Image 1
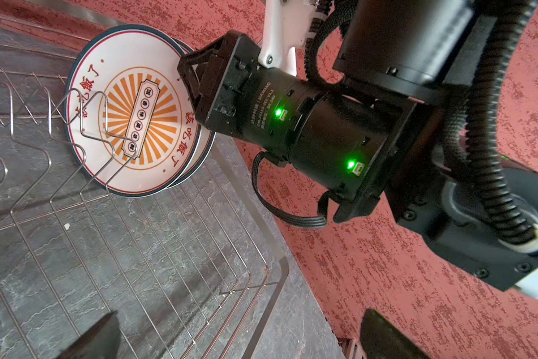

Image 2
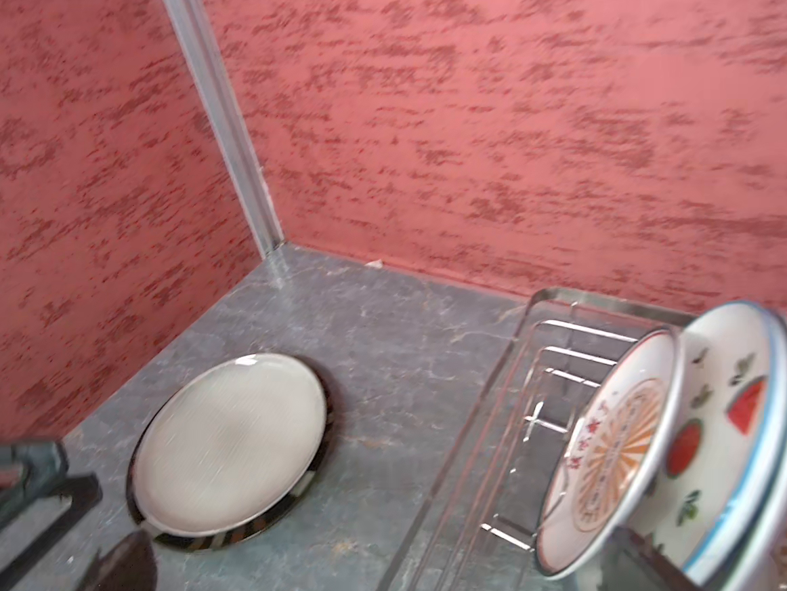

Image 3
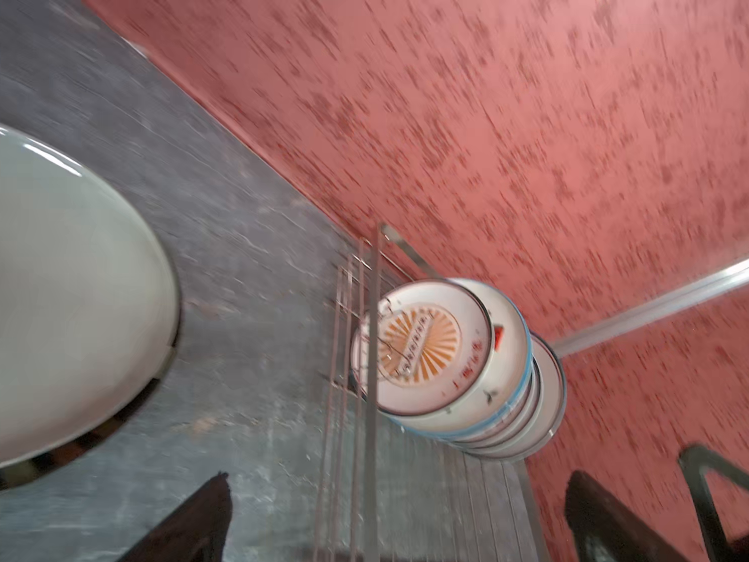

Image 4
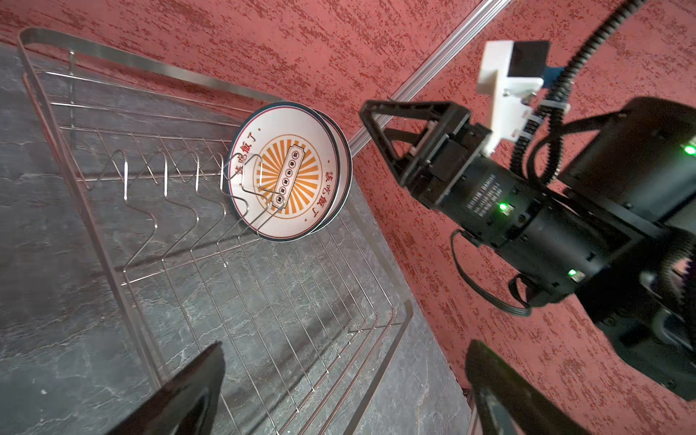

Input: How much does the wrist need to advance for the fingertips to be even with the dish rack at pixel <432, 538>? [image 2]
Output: 20 centimeters
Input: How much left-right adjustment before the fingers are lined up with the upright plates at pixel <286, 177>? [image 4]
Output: 8 centimeters left
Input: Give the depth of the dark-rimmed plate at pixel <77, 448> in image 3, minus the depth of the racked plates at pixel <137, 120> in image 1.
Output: -10 centimeters
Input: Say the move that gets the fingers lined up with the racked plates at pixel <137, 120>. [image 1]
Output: 12 centimeters left, then 2 centimeters up
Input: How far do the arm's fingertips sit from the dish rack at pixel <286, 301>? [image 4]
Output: 29 centimeters
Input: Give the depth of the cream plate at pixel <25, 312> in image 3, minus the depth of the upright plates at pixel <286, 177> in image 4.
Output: -15 centimeters
